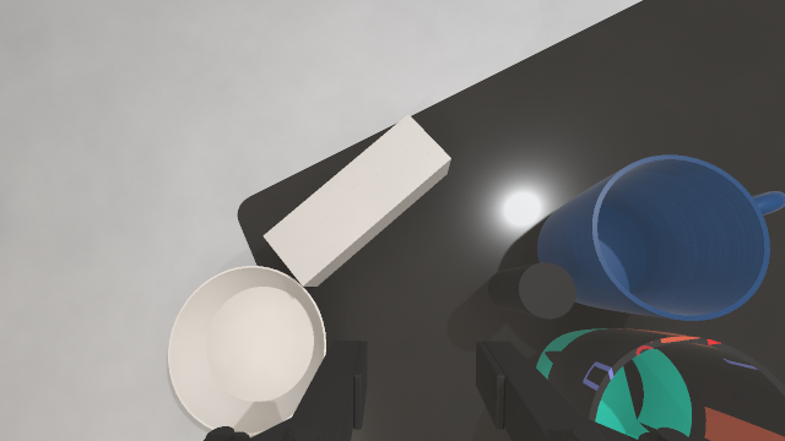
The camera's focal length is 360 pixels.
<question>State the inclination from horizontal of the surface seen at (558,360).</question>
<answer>about 84 deg</answer>
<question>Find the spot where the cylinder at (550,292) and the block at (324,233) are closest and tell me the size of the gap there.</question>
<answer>about 3 in</answer>
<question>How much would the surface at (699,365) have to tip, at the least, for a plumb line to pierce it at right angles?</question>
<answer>about 86 deg</answer>
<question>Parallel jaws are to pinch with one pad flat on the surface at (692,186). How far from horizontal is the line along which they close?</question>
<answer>about 0 deg</answer>
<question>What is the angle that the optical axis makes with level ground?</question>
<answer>about 79 deg</answer>
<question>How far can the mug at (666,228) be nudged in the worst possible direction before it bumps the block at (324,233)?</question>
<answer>about 3 in</answer>
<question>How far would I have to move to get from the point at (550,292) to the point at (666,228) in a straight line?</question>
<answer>about 4 in</answer>
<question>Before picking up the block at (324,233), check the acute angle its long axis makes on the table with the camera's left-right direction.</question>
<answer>about 41 deg</answer>
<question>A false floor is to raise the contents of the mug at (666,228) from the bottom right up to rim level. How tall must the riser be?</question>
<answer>about 3 in</answer>
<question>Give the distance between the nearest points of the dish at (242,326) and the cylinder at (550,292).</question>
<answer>about 4 in</answer>
